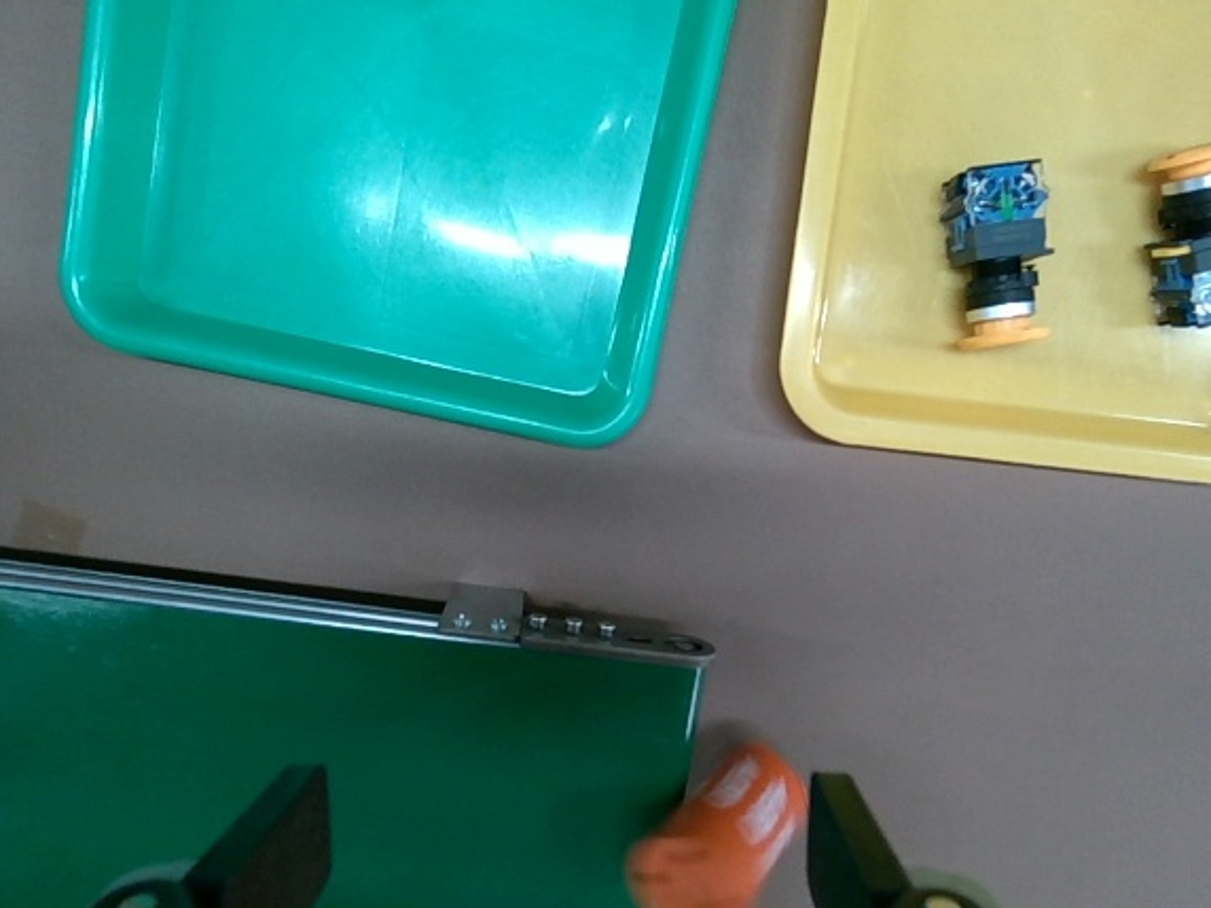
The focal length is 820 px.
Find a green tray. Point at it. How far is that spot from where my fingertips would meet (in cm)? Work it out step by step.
Where the fingertips would meet: at (576, 792), depth ≈ 16.4 cm
Green tray: at (392, 197), depth ≈ 36.4 cm
Ahead = object depth - fingertip depth = 36.4 - 16.4 = 20.0 cm
Right of the fingertips ≈ -9.5 cm
Down from the fingertips ≈ -19.2 cm
Straight-line distance = √(ahead² + right² + down²) = √(20.0² + (-9.5)² + (-19.2)²) = 29.3 cm
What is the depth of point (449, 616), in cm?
34.8
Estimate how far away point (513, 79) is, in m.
0.36
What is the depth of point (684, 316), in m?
0.38
